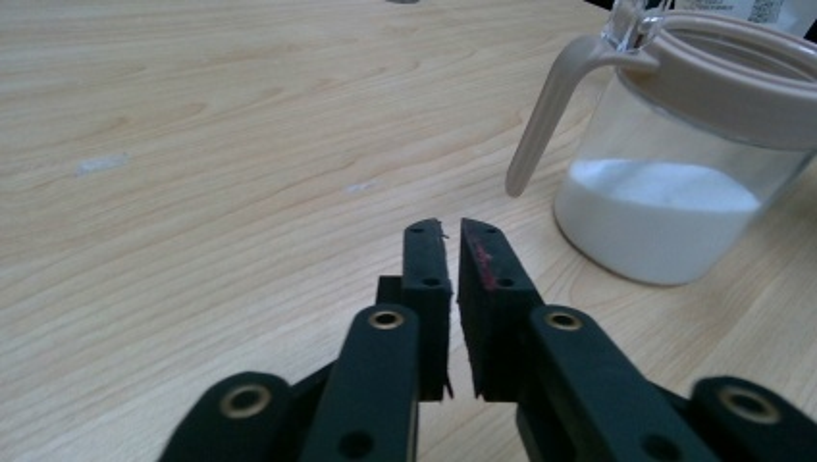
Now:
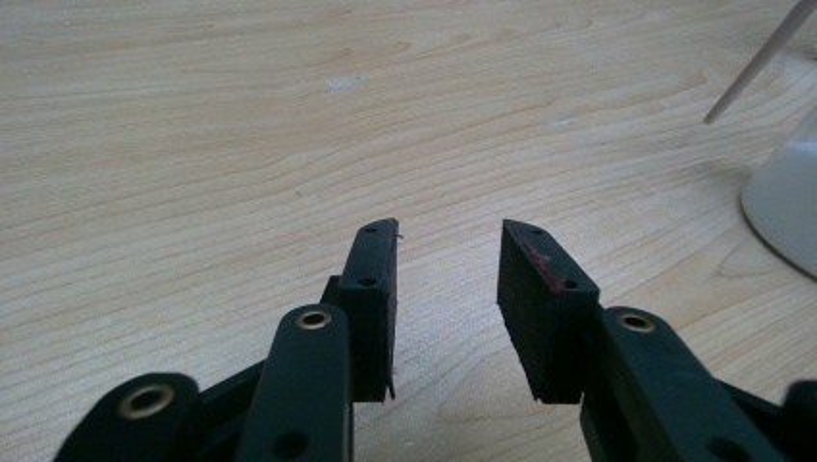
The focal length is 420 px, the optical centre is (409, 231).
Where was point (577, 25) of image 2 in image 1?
[402, 69]
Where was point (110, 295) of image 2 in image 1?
out of view
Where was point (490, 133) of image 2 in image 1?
[270, 210]
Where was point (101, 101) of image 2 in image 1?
out of view
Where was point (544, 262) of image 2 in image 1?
on the gripper
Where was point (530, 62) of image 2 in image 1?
[341, 116]
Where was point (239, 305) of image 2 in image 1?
out of view
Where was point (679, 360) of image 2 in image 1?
on the gripper
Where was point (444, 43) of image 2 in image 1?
[247, 100]
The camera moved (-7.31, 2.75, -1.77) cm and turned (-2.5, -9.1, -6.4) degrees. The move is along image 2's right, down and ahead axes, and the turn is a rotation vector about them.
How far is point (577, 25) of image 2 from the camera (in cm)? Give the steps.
In image 1: (402, 69)
Lens distortion: small
Corrected for the turn = (402, 69) rotated by (2.5, 9.1, 6.4) degrees = (489, 49)
Disparity in x = 489 − 577 = -88 px
Pixels from centre = 489 − 409 = 80 px
Depth = (focal length × move right − pixels from centre × move ahead) ÷ disparity = (420 × (-7.31) − 80 × (-1.77)) ÷ (-88) = (-3070.2 − (-141.6)) ÷ (-88) = -2928.6 ÷ (-88) = 33.3 cm
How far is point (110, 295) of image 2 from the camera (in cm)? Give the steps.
In image 1: out of view, so can't triangulate
Estimated depth ≈ 13.7 cm
